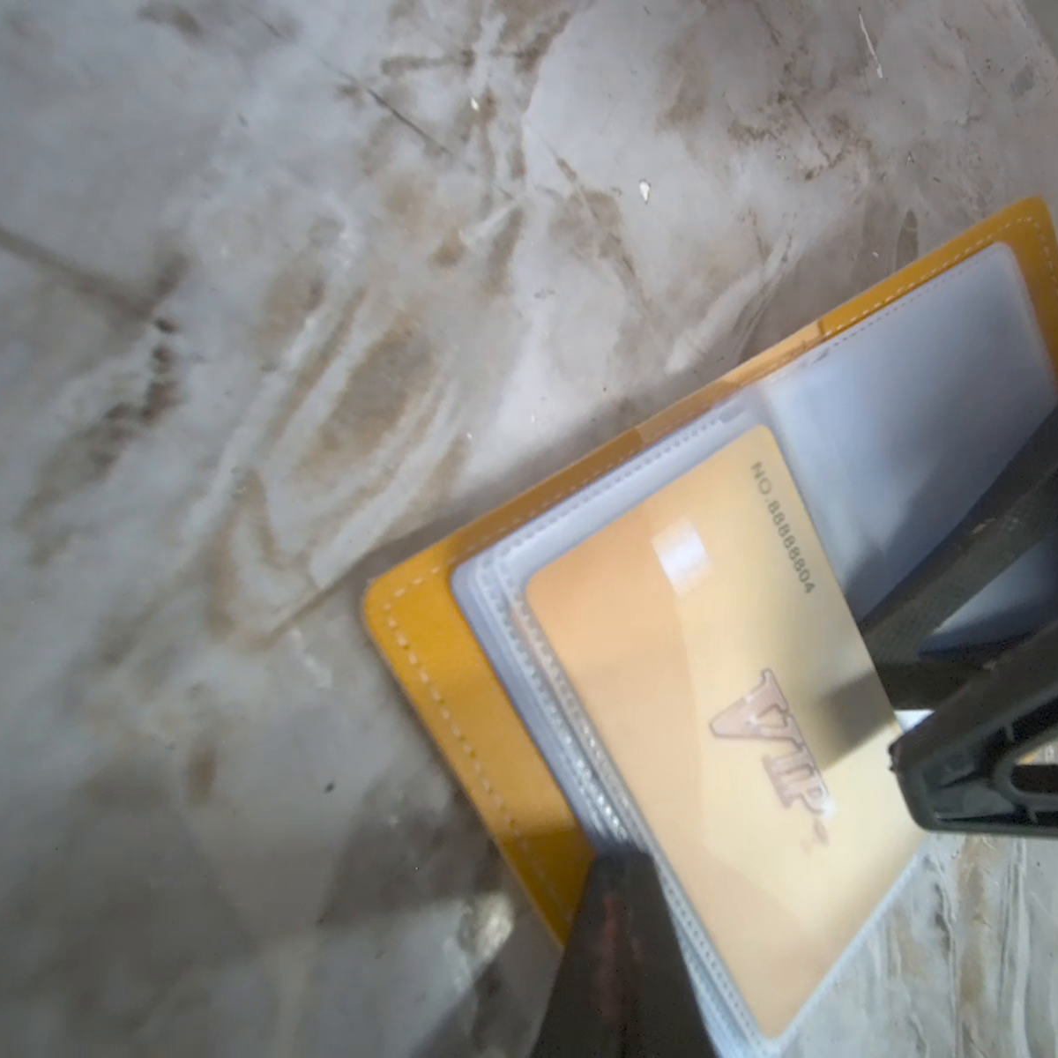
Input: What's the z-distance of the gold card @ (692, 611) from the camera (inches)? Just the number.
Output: 3.9
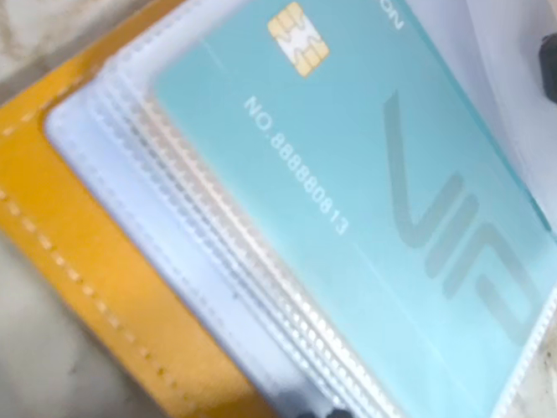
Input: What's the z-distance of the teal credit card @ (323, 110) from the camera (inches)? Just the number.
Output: 4.0
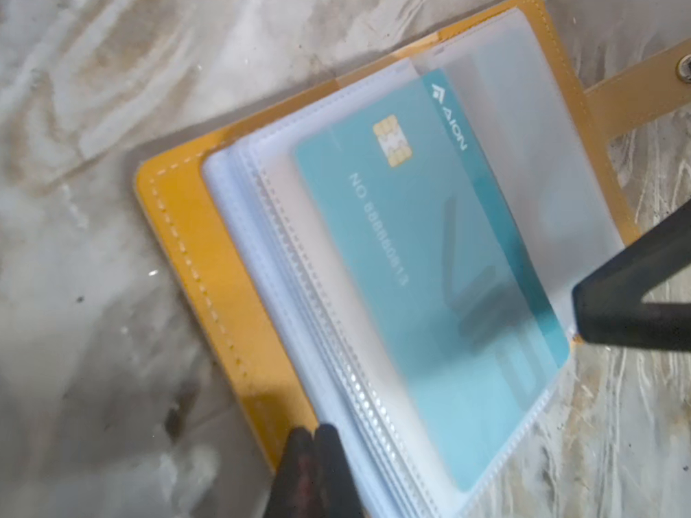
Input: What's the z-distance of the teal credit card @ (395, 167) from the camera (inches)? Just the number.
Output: 4.5
